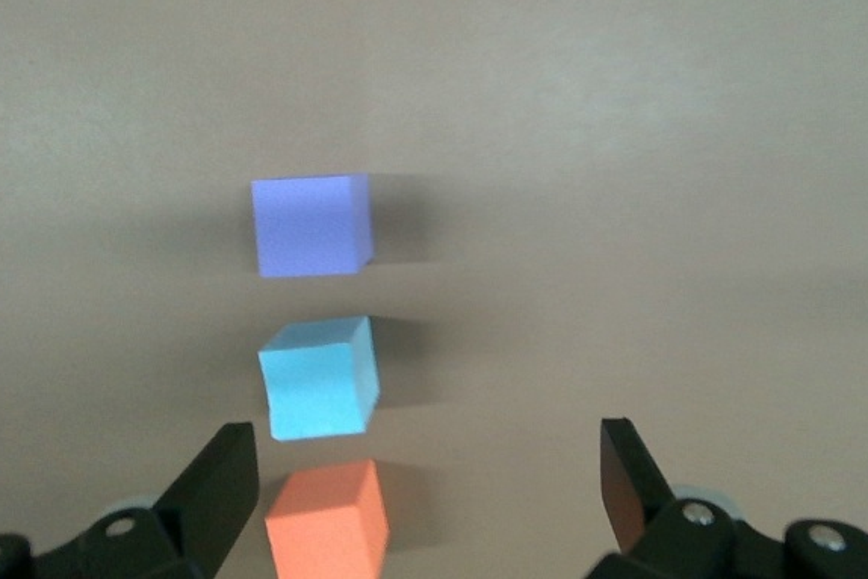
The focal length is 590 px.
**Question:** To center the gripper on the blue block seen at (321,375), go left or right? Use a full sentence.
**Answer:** Horizontally, the blue block seen at (321,375) is offset from the gripper to the left.

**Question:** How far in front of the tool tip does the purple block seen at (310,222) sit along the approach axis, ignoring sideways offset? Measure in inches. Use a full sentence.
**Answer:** Along the tool axis, the purple block seen at (310,222) sits beyond the tool tip by 7.6 in.

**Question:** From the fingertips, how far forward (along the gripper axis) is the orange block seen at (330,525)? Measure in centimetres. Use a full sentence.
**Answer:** The forward distance from the fingertips along the tool axis to the orange block seen at (330,525) is 19.8 cm.

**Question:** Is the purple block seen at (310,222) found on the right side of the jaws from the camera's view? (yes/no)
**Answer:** no

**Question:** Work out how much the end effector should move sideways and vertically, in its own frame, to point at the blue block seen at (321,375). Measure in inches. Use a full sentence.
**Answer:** The sideways and vertical offset from the gripper's axis to the blue block seen at (321,375) is 3.1 in to the left and 2.4 in down.

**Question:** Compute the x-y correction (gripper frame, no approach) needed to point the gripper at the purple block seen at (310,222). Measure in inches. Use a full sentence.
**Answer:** The in-plane displacement from the gripper axis to the purple block seen at (310,222) amounts to 3.2 in to the left and 1.4 in up.

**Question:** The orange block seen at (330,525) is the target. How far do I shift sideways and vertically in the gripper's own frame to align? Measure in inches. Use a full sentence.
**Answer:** The alignment correction needed for the orange block seen at (330,525) in gripper coordinates is 3.0 in to the left and 6.5 in down.

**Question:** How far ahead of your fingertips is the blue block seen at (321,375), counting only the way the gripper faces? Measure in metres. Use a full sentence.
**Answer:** The remaining forward travel before the fingers are even with the blue block seen at (321,375) is 0.196 m.

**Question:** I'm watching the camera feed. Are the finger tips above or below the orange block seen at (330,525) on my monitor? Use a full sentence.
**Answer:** In the picture, the finger tips are above the orange block seen at (330,525).

